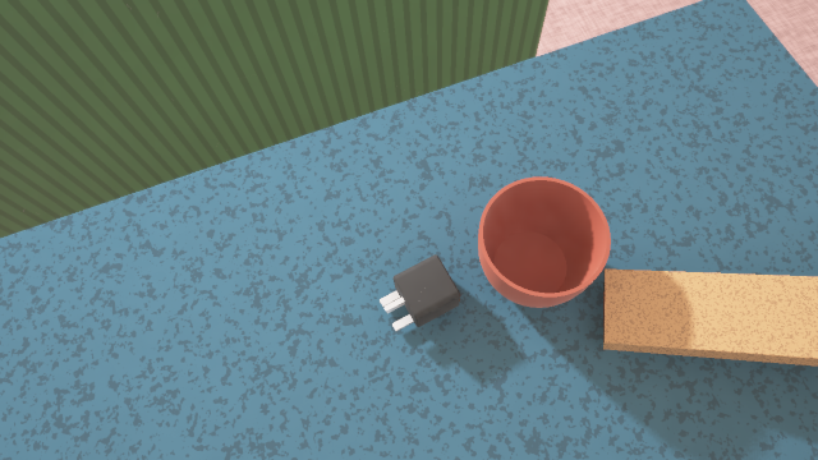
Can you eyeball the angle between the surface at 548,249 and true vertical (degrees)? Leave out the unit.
90
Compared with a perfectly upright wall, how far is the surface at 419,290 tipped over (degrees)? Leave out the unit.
90
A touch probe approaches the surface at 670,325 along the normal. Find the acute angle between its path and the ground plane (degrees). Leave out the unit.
77
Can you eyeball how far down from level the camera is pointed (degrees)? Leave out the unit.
67
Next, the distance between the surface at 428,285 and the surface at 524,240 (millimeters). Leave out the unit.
95
